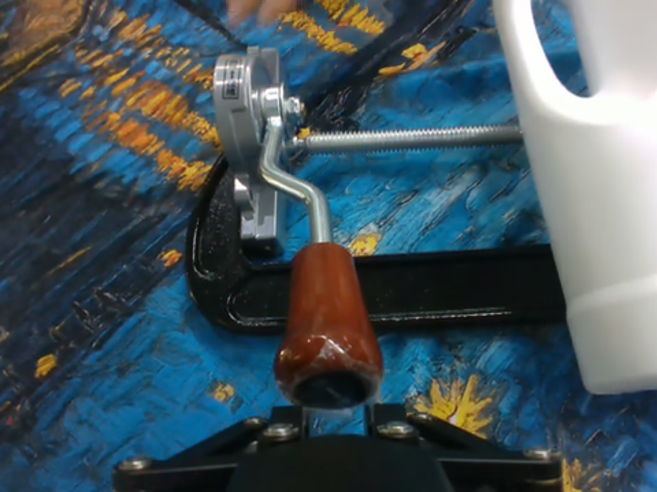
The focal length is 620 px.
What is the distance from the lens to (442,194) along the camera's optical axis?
0.399m

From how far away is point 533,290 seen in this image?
0.356 m

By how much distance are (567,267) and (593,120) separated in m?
0.072

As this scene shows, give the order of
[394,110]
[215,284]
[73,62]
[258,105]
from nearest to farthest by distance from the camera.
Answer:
[258,105], [215,284], [394,110], [73,62]

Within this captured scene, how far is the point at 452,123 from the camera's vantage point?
414 mm

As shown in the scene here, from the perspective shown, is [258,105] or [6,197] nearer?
[258,105]

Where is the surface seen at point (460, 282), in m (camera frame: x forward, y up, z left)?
(0.367, -0.022, -0.079)

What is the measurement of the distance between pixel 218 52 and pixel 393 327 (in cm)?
25.6

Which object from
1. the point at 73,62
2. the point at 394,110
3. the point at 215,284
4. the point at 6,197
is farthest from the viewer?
the point at 73,62

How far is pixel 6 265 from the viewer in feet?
1.440

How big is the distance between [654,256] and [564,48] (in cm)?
21.1

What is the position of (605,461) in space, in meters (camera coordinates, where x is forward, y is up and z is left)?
(0.328, -0.115, -0.148)

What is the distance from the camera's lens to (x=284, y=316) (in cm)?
37.5

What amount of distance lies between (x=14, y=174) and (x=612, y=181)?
16.05 inches

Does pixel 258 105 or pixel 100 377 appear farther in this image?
pixel 100 377

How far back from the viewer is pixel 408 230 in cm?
39.5

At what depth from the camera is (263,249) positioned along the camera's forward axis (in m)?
0.390

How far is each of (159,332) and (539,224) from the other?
9.81 inches

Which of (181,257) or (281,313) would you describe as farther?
(181,257)

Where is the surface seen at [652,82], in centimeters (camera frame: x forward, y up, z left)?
(28.7, 7.7, -15.2)

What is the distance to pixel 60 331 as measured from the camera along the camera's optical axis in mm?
413

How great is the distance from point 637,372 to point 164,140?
341mm

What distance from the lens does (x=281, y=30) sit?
0.473 meters
